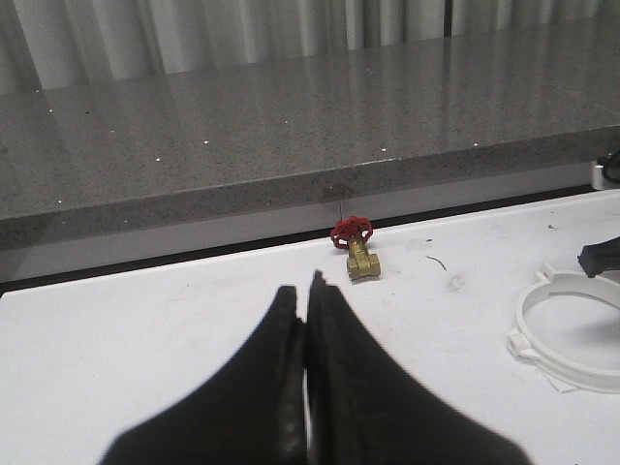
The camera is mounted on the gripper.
Measured from the camera, is the surface at (294, 412) farther than the surface at (309, 39)?
(1) No (2) Yes

1

Find the depth of the surface at (19, 81).
(1) 109.3 centimetres (2) 62.0 centimetres

1

Distance of the surface at (560, 216) from the lens?
(1) 23.9 centimetres (2) 38.1 centimetres (3) 60.6 centimetres

3

Is the gap between the camera and the surface at (178, 430) smaller than 4.9 centimetres?
(1) Yes (2) No

2

If I'm looking through this camera, how far away is the surface at (388, 203)?
(1) 37.1 centimetres (2) 61.0 centimetres

2

